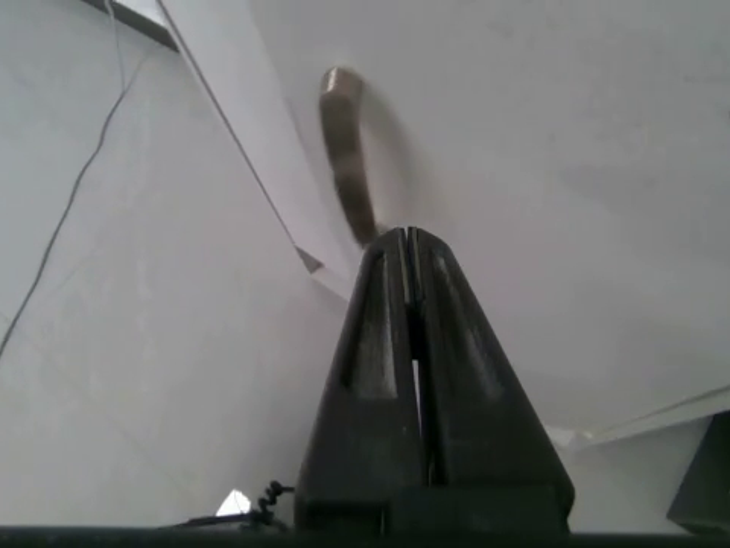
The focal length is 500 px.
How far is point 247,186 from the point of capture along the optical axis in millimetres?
1019

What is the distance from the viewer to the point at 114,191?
1.092m

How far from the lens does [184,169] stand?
3.520ft

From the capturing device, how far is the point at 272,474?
32.19 inches

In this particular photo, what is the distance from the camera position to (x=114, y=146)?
1.145 m

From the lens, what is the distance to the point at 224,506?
822 millimetres

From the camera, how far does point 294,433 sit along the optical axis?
0.832 meters
